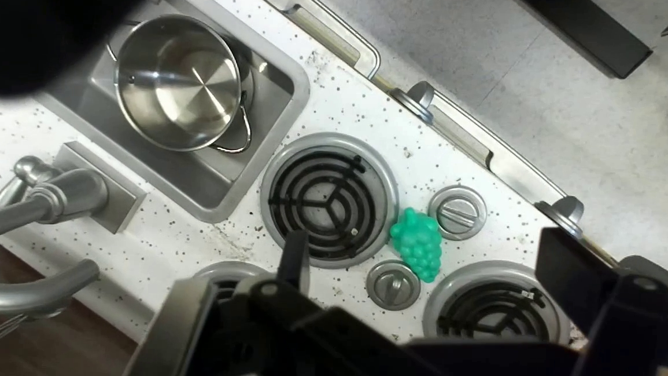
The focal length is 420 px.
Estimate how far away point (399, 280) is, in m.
0.41
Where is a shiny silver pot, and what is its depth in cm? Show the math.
Location: (178, 79)
Edges: (165, 15), (191, 150)
Apparent span = √((191 − 165)² + (150 − 15)²) = 137 px
Actual span ≈ 12.3 cm
Distance = focal length × actual span ÷ apparent span = 420 × 12.3 ÷ 137 = 37.7 cm
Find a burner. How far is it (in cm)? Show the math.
Location: (329, 196)
Edges: (271, 162), (387, 234)
Apparent span = √((387 − 271)² + (234 − 162)²) = 137 px
Actual span ≈ 12.9 cm
Distance = focal length × actual span ÷ apparent span = 420 × 12.9 ÷ 137 = 39.5 cm
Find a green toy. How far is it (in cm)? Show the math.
Location: (414, 232)
Edges: (398, 220), (440, 262)
Apparent span = √((440 − 398)² + (262 − 220)²) = 59 px
Actual span ≈ 5.6 cm
Distance = focal length × actual span ÷ apparent span = 420 × 5.6 ÷ 59 = 39.9 cm
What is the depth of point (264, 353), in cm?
10.2
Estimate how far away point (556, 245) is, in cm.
14.0
